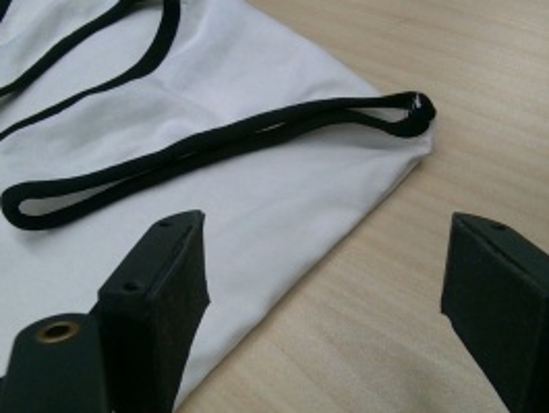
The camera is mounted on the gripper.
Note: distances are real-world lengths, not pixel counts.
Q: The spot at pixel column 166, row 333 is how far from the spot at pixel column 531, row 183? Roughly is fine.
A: 155 millimeters
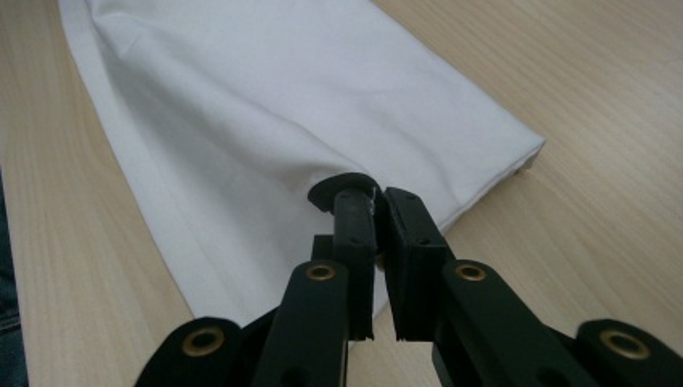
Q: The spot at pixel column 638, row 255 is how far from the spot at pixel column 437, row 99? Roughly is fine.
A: 132 millimeters
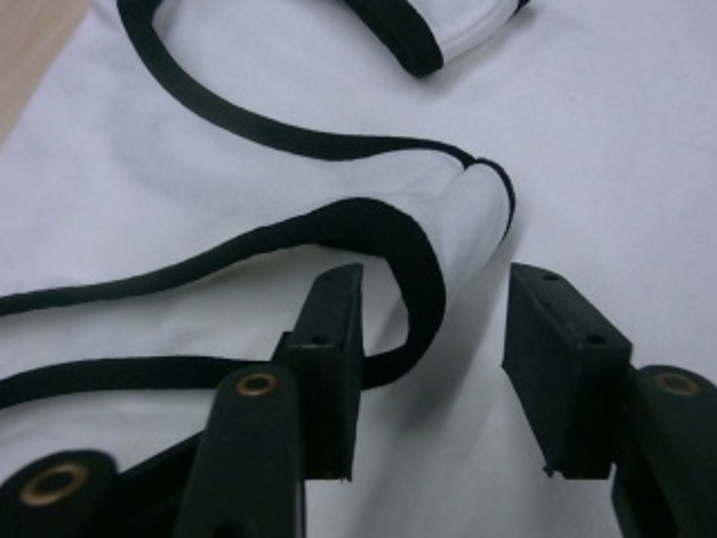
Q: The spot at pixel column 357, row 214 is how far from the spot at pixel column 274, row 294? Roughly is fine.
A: 32 millimeters
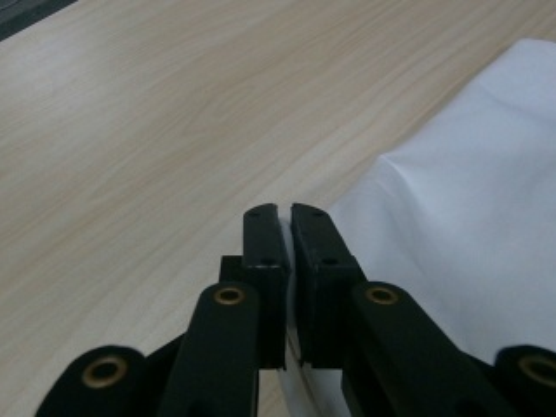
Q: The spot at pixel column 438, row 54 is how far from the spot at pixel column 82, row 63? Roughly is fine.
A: 267 millimeters
